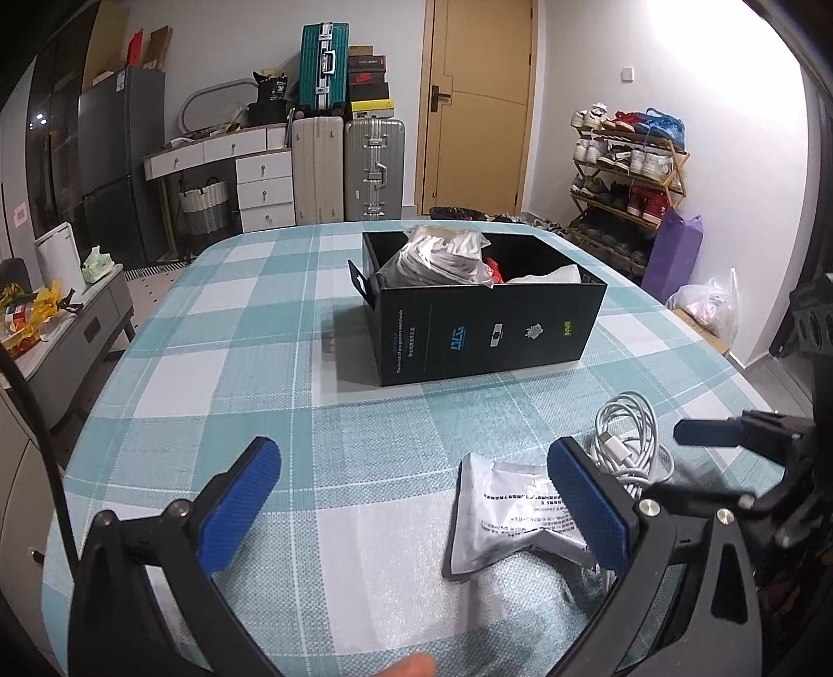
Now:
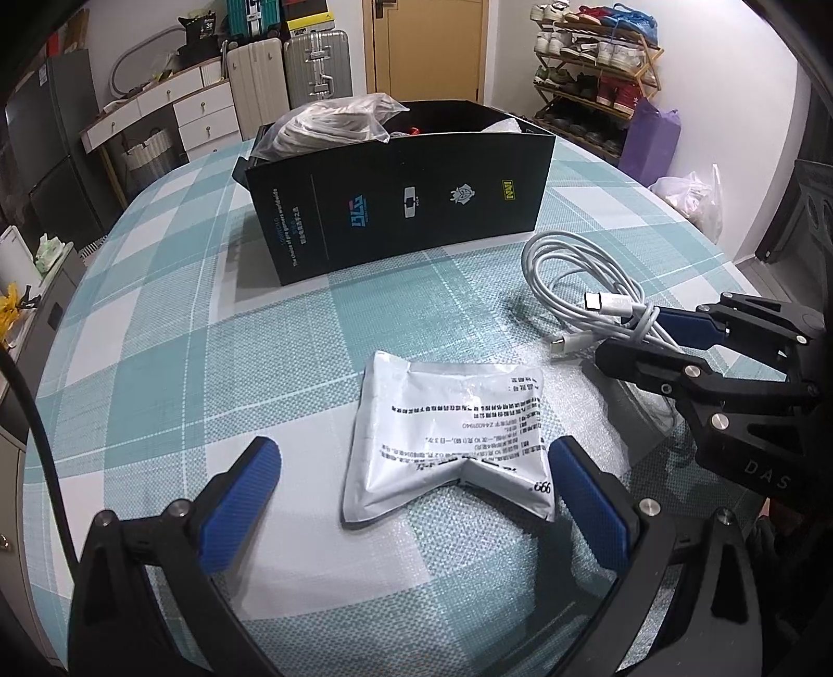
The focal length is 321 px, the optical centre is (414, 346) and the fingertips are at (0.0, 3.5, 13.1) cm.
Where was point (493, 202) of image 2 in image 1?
[555, 337]
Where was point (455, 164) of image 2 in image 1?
[534, 308]
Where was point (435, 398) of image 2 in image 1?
[515, 489]
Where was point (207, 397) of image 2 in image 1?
[317, 470]
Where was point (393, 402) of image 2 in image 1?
[485, 491]
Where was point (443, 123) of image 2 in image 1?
[513, 254]
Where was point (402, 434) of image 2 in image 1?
[492, 513]
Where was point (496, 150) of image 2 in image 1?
[564, 298]
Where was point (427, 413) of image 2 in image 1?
[509, 500]
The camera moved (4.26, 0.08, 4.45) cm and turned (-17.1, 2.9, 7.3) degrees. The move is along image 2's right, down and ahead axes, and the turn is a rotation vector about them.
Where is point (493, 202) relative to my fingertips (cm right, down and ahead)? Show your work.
Same point in image 1: (555, 337)
Lens distortion: too large to triangulate
Depth by eye ≈ 18.0 cm
Right of the camera ≈ 4.9 cm
Down from the camera ≈ -8.9 cm
From the fingertips = (right, down, depth) - fingertips = (4.9, -8.9, 18.0) - (0.0, 3.5, 13.1) = (4.9, -12.4, 4.9) cm
Between the fingers? no
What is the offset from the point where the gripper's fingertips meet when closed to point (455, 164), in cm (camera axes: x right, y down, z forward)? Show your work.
Same point in image 1: (534, 308)
Lens distortion: too large to triangulate
Depth by eye ≈ 15.2 cm
Right of the camera ≈ 2.2 cm
Down from the camera ≈ -9.8 cm
From the fingertips = (right, down, depth) - fingertips = (2.2, -9.8, 15.2) - (0.0, 3.5, 13.1) = (2.2, -13.3, 2.1) cm
Between the fingers? no
